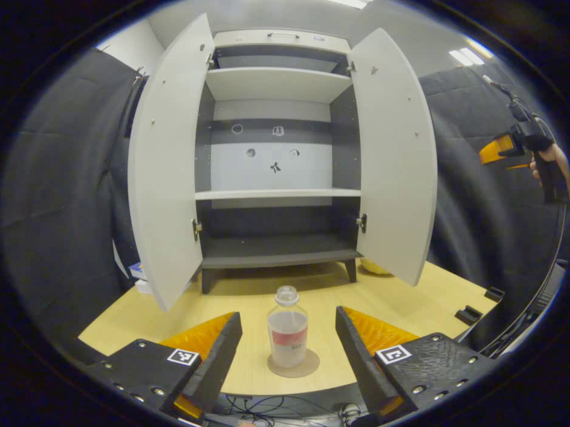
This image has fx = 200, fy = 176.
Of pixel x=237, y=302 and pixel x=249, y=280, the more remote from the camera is pixel x=249, y=280.
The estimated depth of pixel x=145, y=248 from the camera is twenty-three centimetres.
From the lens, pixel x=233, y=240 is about sixty-seven centimetres away.
